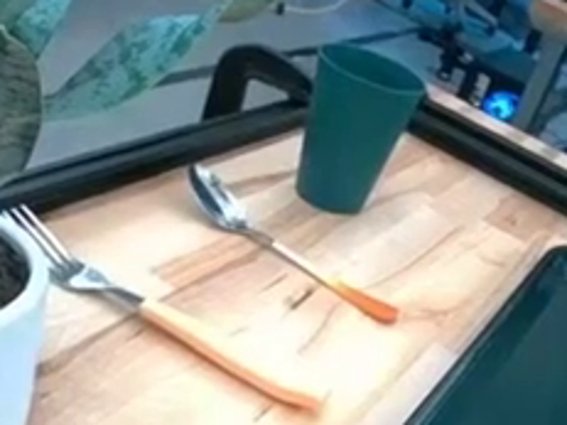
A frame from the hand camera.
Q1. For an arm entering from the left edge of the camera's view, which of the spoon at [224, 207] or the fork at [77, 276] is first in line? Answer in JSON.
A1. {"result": "the fork"}

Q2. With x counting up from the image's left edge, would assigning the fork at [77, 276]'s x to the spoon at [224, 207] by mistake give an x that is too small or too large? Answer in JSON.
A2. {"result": "too small"}

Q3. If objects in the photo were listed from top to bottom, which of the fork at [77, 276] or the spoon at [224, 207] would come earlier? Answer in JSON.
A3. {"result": "the spoon"}

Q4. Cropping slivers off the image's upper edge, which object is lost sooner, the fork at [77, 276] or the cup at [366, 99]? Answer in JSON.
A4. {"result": "the cup"}

